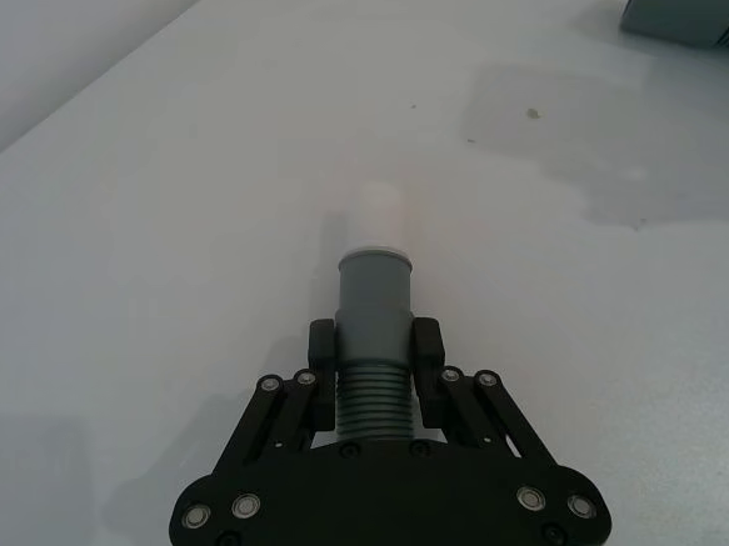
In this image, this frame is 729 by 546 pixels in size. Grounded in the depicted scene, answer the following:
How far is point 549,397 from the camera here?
0.542ft

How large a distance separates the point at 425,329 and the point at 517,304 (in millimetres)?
45

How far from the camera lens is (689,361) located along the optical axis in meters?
0.172

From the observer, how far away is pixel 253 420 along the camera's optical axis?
0.132 m

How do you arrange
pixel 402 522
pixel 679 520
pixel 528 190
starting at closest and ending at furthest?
pixel 402 522
pixel 679 520
pixel 528 190

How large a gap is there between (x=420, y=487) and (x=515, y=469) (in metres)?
0.020

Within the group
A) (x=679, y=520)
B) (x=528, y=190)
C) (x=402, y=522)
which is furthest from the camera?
(x=528, y=190)

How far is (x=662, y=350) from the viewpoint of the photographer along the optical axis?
17.4cm

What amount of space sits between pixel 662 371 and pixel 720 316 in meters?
0.034

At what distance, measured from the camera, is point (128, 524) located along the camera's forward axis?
159 millimetres

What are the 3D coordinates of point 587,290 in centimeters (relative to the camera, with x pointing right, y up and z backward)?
(8.3, -0.7, -18.5)

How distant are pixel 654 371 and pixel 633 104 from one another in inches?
5.16

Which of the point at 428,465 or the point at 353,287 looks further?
the point at 353,287

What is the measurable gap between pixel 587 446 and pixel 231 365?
127mm

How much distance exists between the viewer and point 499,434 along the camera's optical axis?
0.131m

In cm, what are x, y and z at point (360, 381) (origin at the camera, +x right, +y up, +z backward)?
(-0.1, -3.4, -15.2)

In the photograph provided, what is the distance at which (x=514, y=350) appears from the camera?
17.4 centimetres

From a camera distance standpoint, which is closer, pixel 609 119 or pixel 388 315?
pixel 388 315

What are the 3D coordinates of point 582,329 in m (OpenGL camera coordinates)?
(0.078, -0.020, -0.177)

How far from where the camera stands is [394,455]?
0.107 metres

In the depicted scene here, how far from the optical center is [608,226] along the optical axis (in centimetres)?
19.8

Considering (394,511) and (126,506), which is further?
(126,506)

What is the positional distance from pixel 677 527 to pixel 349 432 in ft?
0.336
